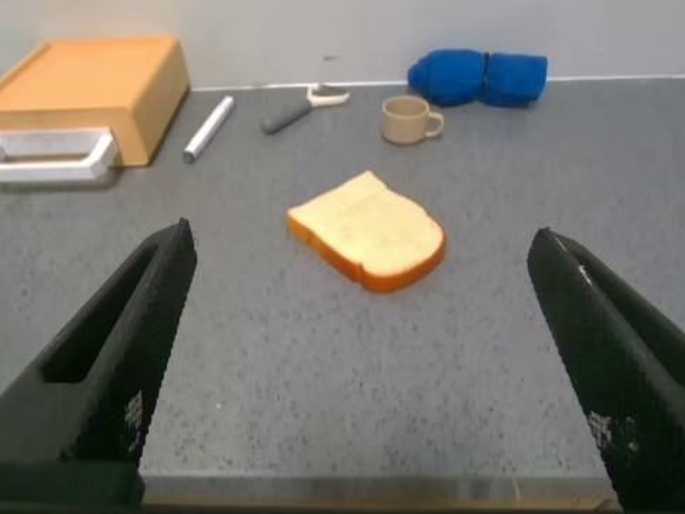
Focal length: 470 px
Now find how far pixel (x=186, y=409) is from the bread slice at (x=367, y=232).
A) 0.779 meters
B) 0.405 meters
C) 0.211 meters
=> C
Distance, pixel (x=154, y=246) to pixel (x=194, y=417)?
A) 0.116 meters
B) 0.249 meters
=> B
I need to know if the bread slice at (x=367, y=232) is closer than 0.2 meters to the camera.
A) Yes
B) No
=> B
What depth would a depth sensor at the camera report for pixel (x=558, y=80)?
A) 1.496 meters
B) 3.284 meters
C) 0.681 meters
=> C
